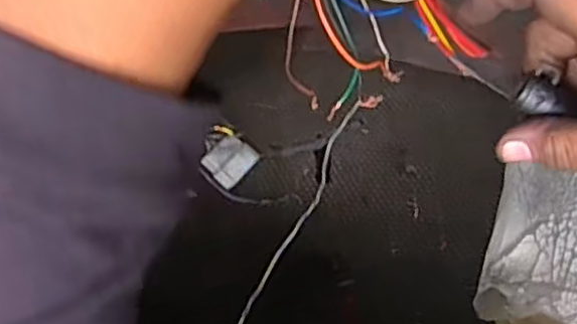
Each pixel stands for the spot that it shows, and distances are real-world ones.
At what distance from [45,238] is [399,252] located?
58.1cm

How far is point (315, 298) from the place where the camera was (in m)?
0.66

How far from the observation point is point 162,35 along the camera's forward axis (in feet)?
0.44

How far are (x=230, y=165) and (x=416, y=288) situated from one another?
0.900 ft

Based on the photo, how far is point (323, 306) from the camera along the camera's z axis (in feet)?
2.17

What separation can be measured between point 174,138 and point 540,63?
0.21m

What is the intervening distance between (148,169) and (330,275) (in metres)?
0.55

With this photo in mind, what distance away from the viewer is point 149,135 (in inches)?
5.49

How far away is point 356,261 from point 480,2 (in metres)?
0.44

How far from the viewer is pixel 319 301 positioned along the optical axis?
66.3 centimetres

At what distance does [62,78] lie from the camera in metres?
0.13

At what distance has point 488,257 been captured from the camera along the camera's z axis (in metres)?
0.39

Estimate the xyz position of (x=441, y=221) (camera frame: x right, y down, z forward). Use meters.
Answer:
(0.165, 0.065, 0.705)

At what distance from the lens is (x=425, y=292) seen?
665 millimetres

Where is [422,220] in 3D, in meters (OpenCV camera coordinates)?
(0.145, 0.064, 0.710)

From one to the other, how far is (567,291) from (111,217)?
0.845 feet

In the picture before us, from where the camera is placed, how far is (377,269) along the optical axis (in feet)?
2.24

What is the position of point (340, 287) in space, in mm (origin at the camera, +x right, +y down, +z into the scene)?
(54, 126, 673)
